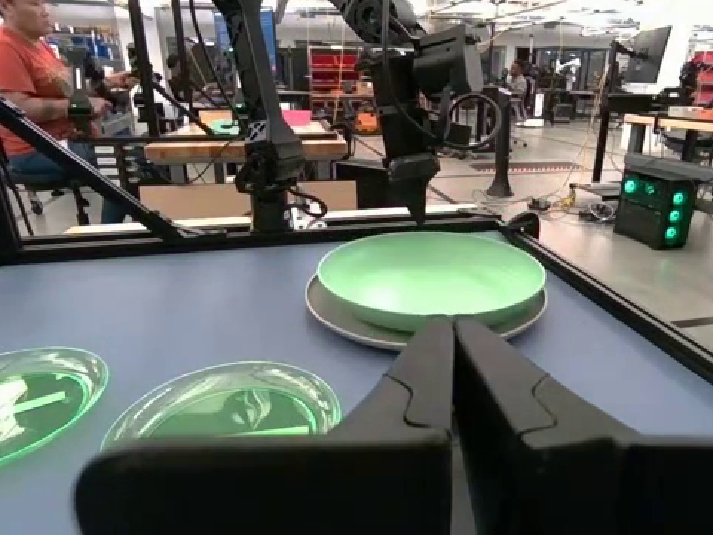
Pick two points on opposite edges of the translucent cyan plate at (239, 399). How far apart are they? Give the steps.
Real size ≈ 15.3 cm
Edges: (130, 408), (334, 394)
Size in the image = sqrt((334 - 130)^2 + (408 - 394)^2) = 204 px
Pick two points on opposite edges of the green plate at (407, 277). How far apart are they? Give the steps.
Real size ≈ 23.5 cm
Edges: (321, 281), (544, 281)
Size in the image = 544 - 321 = 223 px
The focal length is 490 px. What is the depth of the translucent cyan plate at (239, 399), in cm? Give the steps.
Distance = focal length * real size / size in the image = 490 * 15.3 / 204 = 36.8 cm
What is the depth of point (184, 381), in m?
0.392
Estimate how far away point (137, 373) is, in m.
0.407
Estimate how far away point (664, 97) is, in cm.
356.1
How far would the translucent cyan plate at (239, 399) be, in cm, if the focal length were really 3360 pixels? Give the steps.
Distance = focal length * real size / size in the image = 3360 * 15.3 / 204 = 252.0 cm
